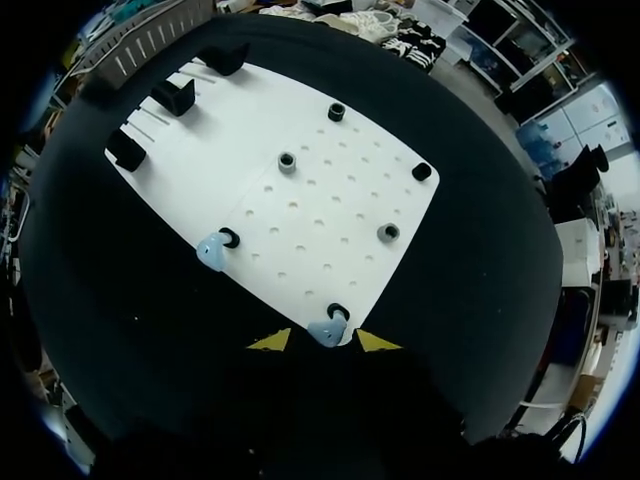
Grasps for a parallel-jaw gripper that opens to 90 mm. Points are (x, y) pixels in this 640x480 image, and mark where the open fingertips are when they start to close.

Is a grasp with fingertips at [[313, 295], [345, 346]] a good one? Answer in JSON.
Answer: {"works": true}

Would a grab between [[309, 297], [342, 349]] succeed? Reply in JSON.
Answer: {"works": true}

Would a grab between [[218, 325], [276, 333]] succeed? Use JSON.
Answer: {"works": false, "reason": "misses"}

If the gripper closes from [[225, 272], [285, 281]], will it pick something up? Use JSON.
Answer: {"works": false, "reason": "finger_hits_object"}

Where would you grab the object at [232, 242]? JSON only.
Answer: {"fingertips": [[186, 243], [267, 252]]}

